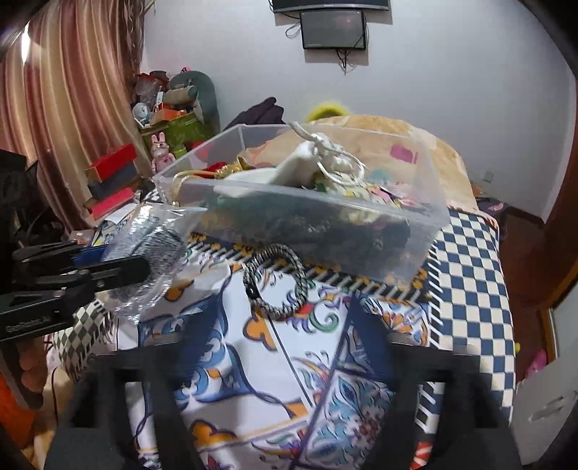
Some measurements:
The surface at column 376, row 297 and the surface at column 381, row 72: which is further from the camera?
The surface at column 381, row 72

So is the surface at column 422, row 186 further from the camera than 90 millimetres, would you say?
Yes

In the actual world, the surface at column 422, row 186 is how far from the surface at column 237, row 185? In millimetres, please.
170 millimetres

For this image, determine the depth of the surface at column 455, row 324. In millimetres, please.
127 millimetres

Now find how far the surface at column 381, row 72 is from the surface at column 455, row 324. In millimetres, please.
1506 millimetres

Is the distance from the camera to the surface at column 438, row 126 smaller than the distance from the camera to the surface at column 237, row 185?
No

